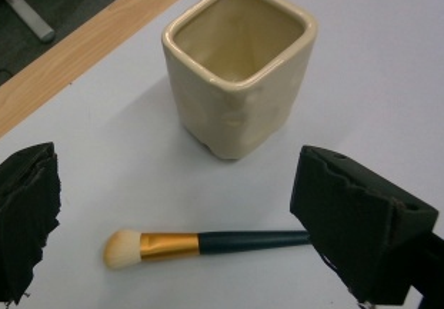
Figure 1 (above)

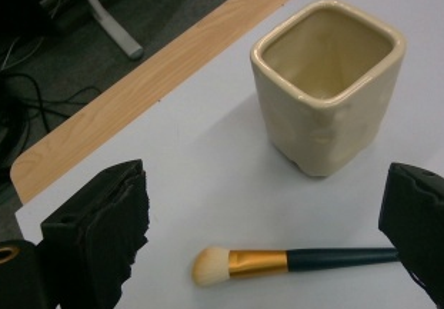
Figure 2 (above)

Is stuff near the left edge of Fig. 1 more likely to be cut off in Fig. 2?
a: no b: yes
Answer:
a
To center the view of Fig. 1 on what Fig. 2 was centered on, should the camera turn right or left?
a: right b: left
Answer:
b
